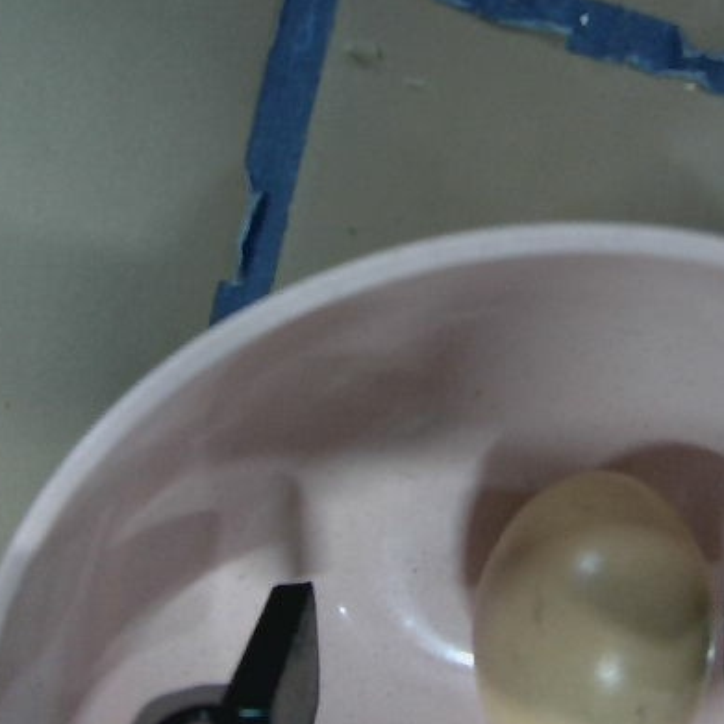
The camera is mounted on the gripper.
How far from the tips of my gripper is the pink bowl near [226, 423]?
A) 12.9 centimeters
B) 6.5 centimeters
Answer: B) 6.5 centimeters
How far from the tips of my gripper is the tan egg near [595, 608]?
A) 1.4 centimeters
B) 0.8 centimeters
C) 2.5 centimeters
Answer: C) 2.5 centimeters
